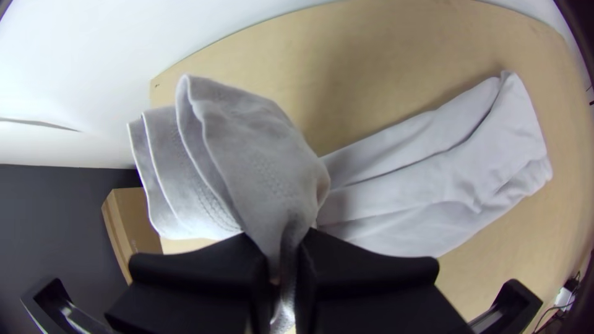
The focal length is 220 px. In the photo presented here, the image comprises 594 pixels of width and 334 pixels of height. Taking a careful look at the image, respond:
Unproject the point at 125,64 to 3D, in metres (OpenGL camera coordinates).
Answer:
(-0.310, 0.207, -0.294)

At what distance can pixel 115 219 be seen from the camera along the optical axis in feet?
2.691

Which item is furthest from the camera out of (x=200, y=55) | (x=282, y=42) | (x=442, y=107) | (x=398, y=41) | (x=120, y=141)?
(x=120, y=141)

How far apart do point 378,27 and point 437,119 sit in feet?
0.509

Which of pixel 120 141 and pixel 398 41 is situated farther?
pixel 120 141

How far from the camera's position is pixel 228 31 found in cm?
31.4

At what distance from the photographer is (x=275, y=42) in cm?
28.4

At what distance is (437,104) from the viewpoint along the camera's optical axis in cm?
21.3

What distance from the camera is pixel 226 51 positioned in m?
0.310

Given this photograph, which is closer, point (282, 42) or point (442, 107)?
point (442, 107)

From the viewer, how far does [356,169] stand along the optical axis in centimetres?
21.8

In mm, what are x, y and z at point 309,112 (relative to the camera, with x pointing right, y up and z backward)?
(33, 73, -266)

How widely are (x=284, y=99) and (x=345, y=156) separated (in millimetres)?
117

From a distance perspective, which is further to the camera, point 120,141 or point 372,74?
point 120,141

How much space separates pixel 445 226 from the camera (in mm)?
198

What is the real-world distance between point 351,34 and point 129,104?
1.767 feet

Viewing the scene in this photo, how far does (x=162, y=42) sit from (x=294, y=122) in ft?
0.933

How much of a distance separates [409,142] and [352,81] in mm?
106

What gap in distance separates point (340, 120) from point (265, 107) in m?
0.154

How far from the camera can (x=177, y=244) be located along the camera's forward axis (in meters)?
0.333

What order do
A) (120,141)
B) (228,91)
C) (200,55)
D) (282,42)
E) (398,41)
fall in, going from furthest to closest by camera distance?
(120,141), (200,55), (282,42), (398,41), (228,91)

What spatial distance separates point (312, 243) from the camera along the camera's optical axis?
70 millimetres

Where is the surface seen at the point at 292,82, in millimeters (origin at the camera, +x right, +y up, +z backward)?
(12, 118, -274)
